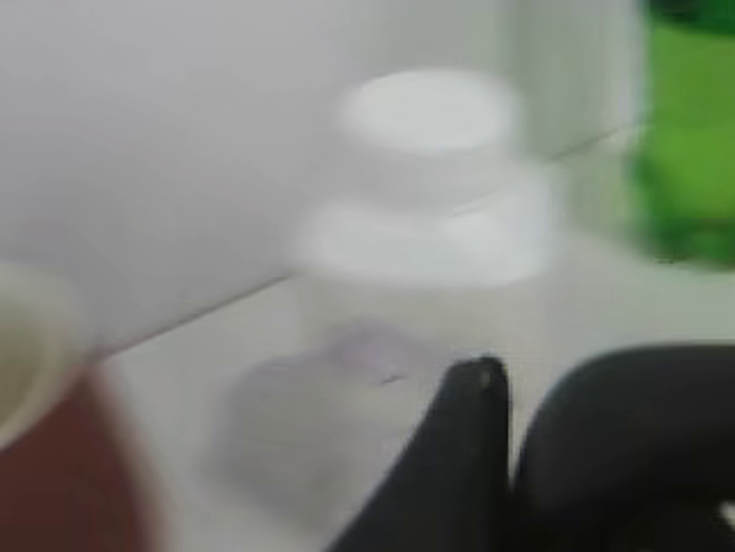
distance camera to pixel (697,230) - 38.4 centimetres
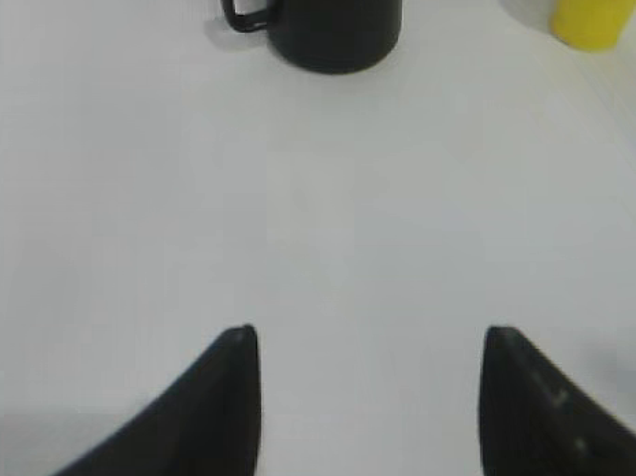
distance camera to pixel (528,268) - 34.9 centimetres
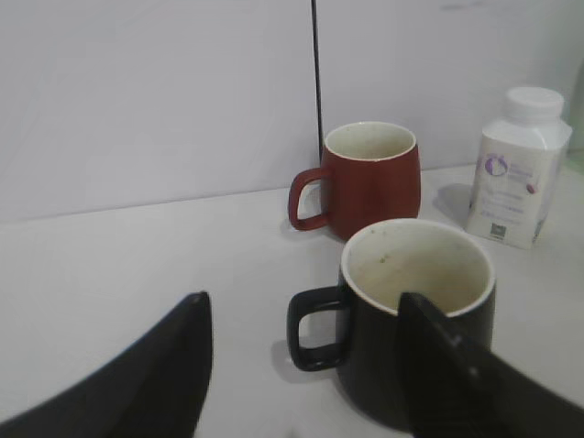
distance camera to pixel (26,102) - 40.9 centimetres
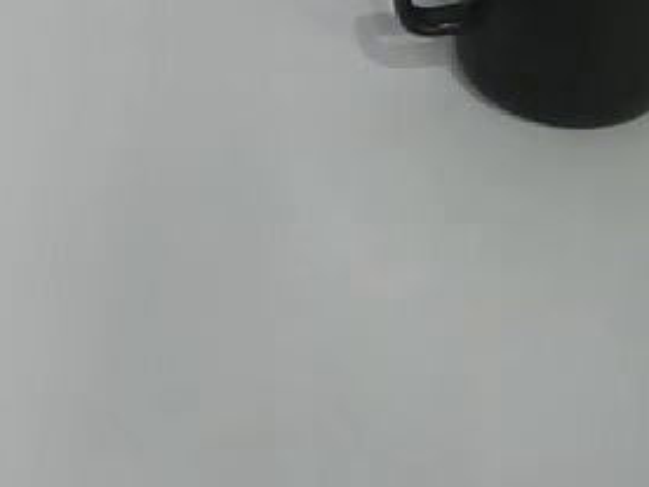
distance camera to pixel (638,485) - 32.9 centimetres
